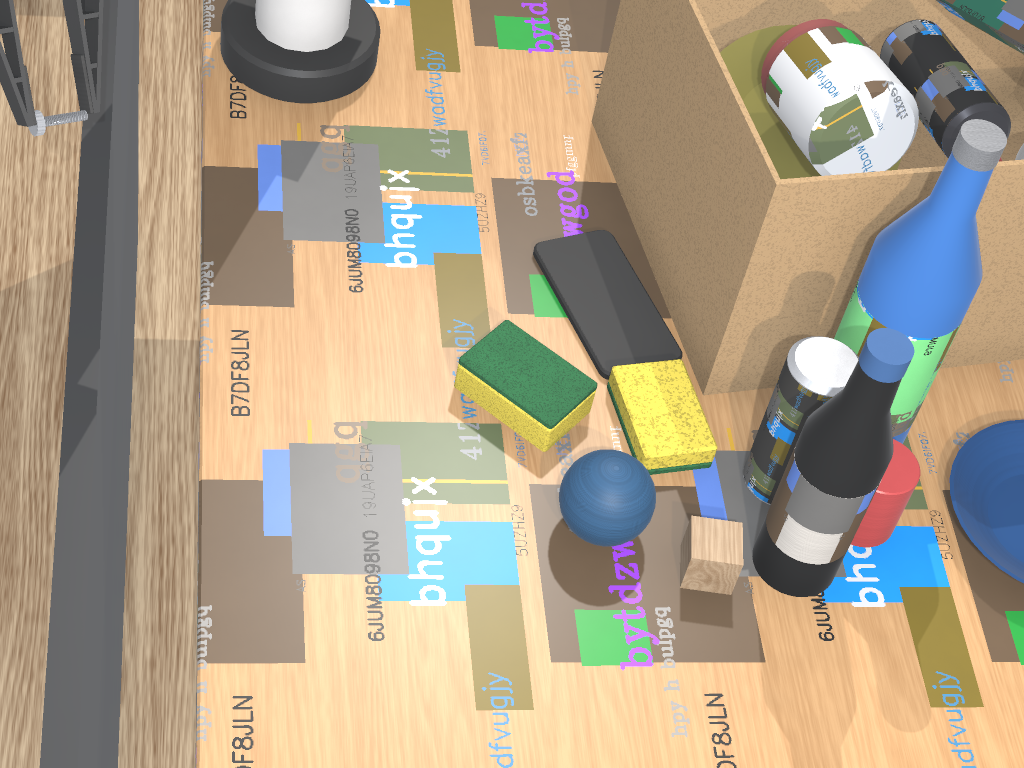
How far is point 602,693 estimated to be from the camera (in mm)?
1281

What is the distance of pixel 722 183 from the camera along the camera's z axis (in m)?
1.38

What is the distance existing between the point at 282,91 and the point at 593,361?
354 mm

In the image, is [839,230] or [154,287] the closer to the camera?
[839,230]

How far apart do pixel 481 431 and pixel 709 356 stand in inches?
7.05

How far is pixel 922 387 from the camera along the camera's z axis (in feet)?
4.50

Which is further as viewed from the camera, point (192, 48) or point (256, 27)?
point (192, 48)

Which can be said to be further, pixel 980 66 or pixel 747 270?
pixel 980 66

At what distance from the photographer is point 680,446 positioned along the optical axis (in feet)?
4.57

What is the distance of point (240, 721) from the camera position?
122.8cm

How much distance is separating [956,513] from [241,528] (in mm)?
504

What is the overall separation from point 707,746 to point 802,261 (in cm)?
34.4

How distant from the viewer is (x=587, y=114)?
5.397 ft

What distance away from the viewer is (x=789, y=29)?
1.53 metres

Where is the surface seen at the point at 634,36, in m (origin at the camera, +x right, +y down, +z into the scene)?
(0.095, -0.270, 1.521)

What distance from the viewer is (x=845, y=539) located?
4.299 ft

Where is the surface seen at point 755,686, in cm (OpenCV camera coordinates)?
(16.2, 20.1, 130.2)

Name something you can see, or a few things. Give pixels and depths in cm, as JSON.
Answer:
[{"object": "bolt", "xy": [55, 120], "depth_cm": 111.8}, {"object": "cube", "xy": [711, 555], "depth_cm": 132.1}]
